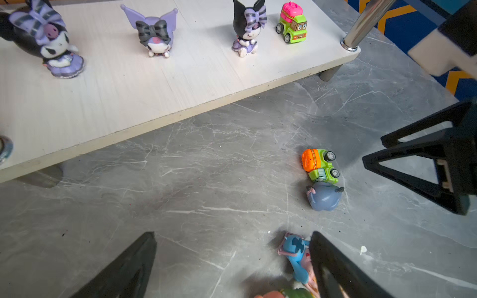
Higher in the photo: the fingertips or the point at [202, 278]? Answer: the fingertips
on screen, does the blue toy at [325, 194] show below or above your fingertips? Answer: above
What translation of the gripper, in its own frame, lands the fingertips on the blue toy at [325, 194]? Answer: right: 4.5 inches, down: 2.0 inches, forward: 3.7 inches
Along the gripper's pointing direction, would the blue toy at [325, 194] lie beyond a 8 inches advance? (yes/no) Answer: no
